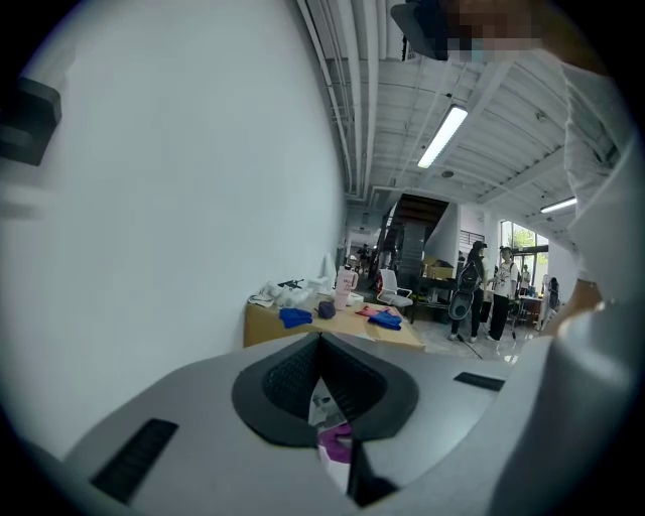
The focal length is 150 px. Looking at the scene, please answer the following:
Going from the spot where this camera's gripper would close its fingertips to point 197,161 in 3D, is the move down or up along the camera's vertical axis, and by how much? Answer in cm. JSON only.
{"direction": "up", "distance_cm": 30.3}

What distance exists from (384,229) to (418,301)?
1919mm

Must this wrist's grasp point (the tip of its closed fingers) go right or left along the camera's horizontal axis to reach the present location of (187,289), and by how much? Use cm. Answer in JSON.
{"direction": "left", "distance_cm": 37.1}

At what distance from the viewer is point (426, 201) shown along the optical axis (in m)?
2.748

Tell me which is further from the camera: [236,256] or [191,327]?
[236,256]

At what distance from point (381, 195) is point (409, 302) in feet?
7.201

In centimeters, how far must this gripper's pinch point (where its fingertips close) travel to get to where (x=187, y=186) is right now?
44.1

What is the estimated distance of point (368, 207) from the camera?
348.3cm

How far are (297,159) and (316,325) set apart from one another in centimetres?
91.0

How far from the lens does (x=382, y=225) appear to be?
11.224 ft

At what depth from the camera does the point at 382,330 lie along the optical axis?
1.934 ft

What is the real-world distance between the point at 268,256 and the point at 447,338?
2419mm

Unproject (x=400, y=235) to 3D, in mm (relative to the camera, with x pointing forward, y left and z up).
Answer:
(2915, -1673, 507)

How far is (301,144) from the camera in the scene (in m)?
0.819

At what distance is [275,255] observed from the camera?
0.800 meters

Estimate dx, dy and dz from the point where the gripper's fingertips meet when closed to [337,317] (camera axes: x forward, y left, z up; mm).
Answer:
(558, -71, -214)

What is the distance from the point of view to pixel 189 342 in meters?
0.343

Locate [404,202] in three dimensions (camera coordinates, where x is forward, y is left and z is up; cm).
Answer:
(290.5, -181.8, 124.0)

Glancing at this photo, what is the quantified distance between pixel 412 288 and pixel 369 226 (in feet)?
5.885

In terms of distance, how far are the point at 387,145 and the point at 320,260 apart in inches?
74.21

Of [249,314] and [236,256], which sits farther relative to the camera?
[249,314]

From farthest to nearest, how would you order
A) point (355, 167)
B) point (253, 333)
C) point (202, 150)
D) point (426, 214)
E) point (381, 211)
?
point (381, 211) → point (426, 214) → point (355, 167) → point (253, 333) → point (202, 150)

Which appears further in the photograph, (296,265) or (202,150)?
(296,265)

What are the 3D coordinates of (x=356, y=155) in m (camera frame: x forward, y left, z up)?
(1.737, -0.477, 1.364)

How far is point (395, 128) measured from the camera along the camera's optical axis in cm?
141.9

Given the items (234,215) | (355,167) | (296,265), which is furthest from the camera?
(355,167)

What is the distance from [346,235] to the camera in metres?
3.484
